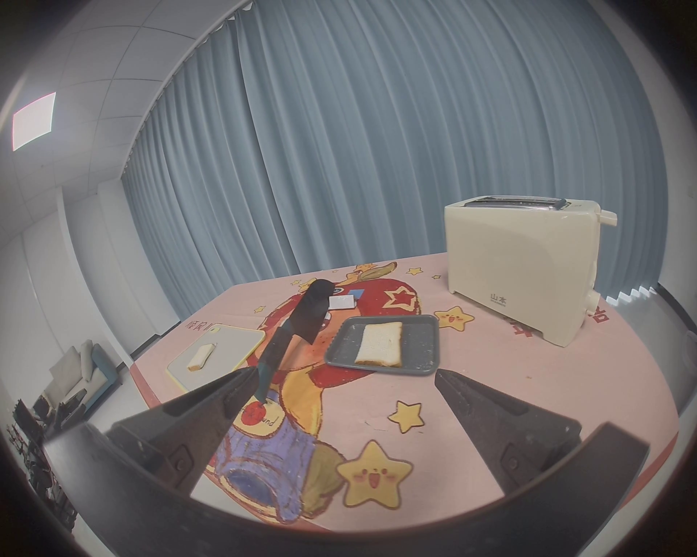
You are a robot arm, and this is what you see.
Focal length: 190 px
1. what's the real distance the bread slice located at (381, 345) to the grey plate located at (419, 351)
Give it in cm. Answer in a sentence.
The bread slice located at (381, 345) and the grey plate located at (419, 351) sit about 5.3 cm from each other.
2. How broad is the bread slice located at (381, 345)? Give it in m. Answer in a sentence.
The estimated width of the bread slice located at (381, 345) is 0.057 m.
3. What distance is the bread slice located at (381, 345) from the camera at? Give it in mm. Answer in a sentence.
The bread slice located at (381, 345) appears at a camera distance of 254 mm.
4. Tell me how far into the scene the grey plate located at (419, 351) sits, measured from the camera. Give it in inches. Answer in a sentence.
The distance between the lens and the grey plate located at (419, 351) is 9.0 in.
